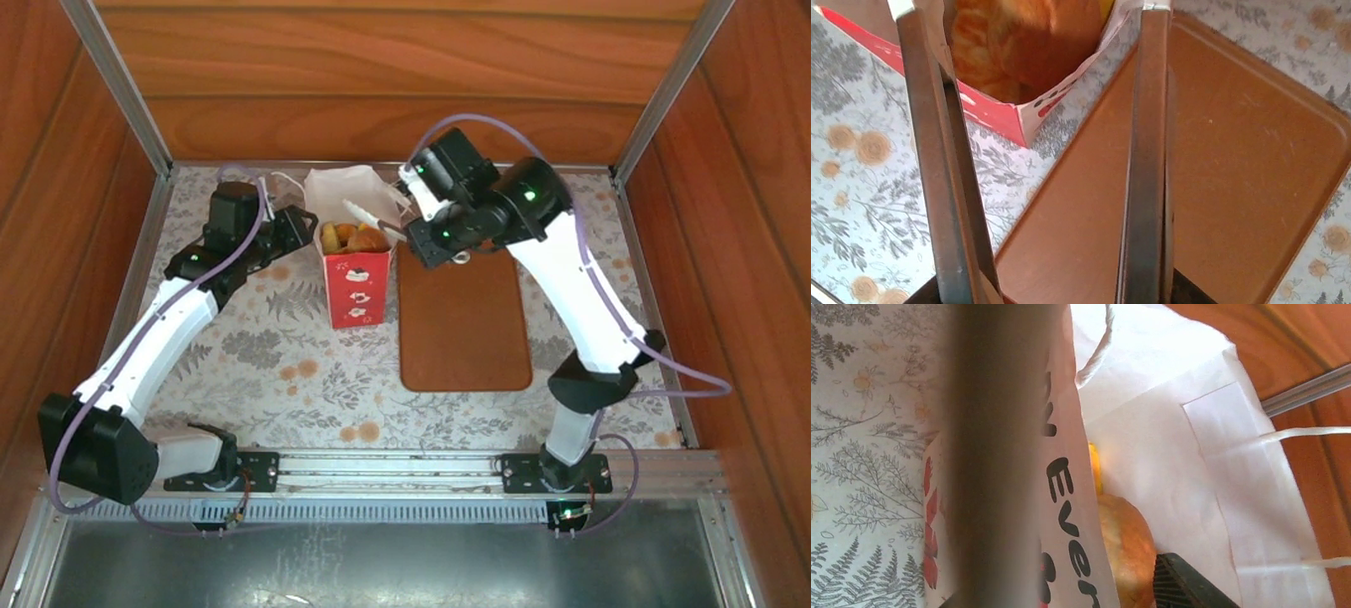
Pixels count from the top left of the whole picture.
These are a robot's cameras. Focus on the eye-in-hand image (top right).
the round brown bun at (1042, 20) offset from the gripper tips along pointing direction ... 21 cm
